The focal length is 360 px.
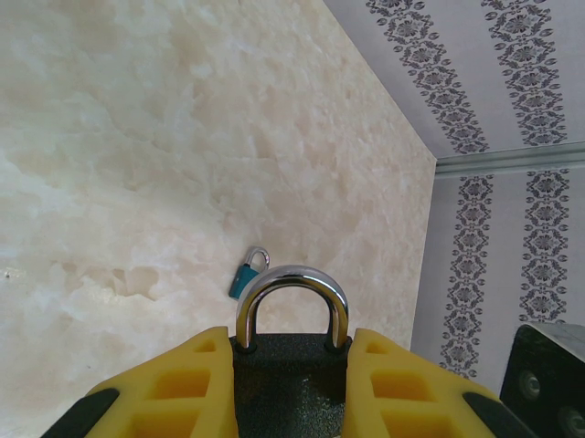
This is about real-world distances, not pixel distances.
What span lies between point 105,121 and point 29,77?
0.176 ft

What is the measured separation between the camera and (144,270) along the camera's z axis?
30.1 centimetres

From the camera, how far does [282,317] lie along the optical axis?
16.88 inches

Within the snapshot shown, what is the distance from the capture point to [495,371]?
66.1 cm

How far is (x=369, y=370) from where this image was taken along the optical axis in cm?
7.2

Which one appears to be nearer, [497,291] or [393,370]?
[393,370]

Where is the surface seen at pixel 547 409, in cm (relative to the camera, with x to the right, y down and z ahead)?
(8.6, 6.2, 11.8)

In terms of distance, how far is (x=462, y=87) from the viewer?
62.2 centimetres

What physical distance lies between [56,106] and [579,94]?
72.9cm

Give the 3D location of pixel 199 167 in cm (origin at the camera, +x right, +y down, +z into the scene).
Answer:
(-8.2, -5.2, 34.2)

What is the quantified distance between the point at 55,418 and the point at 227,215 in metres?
0.212

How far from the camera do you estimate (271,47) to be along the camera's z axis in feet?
1.364

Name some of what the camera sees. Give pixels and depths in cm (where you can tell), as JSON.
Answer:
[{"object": "small teal padlock", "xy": [245, 276]}, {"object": "black padlock", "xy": [291, 388], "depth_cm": 8.6}, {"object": "table", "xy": [136, 138], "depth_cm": 29.6}, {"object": "silver shackle", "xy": [292, 275], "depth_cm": 8.0}]

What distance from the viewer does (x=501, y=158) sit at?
0.771 meters

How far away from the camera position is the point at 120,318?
285mm

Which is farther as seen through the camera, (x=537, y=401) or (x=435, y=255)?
(x=435, y=255)

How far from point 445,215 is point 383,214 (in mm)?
278

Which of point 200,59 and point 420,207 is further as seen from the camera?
point 420,207
